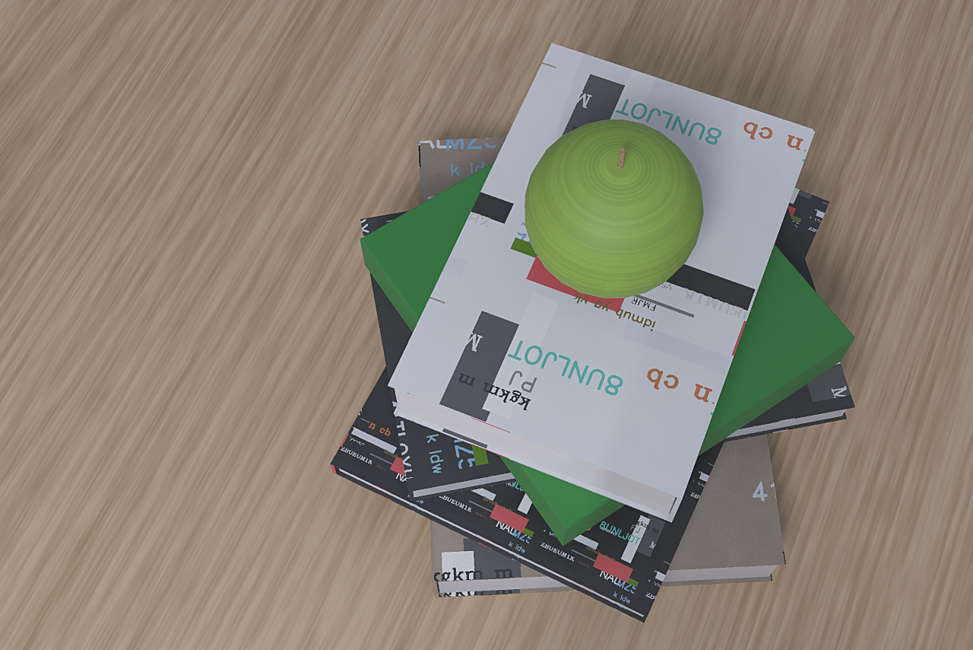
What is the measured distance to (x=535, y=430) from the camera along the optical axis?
514mm

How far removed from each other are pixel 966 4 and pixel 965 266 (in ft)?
0.574

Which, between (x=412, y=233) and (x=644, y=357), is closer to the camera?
(x=644, y=357)

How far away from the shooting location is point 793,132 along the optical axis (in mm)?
572

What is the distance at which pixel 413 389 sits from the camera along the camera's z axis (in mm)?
522

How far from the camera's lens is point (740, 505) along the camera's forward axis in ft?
1.948

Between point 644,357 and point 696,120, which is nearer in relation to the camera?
point 644,357

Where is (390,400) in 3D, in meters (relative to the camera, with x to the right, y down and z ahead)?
(-0.045, 0.036, 0.602)

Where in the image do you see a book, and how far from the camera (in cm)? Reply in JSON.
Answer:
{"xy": [588, 355], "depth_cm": 52.8}

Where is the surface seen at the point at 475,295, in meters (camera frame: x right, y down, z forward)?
(-0.005, -0.012, 0.539)

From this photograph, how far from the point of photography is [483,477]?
1.871ft

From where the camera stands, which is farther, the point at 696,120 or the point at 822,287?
the point at 822,287

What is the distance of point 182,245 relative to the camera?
690 millimetres

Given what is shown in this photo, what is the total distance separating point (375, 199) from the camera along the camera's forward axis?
0.701 m

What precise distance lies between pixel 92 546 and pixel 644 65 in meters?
0.398

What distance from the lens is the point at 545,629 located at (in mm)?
603

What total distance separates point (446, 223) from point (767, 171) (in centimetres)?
14.6

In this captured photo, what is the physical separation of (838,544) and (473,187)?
9.65 inches
